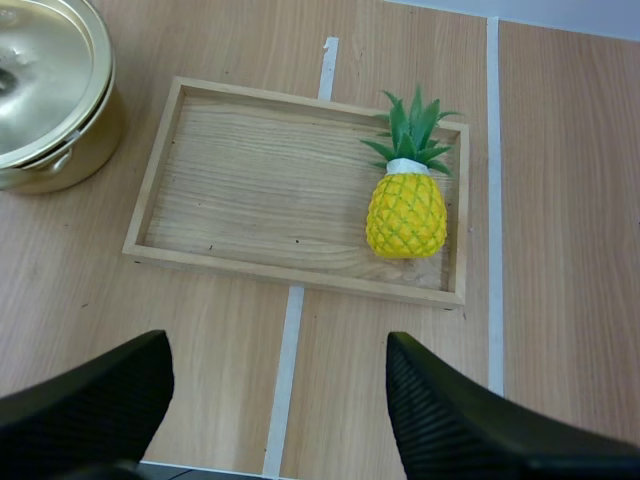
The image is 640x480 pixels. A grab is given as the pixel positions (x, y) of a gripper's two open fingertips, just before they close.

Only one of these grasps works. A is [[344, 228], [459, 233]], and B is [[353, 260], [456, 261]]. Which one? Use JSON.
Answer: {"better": "A", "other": "off_balance"}

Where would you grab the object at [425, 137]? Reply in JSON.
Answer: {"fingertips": [[352, 177], [462, 174]]}

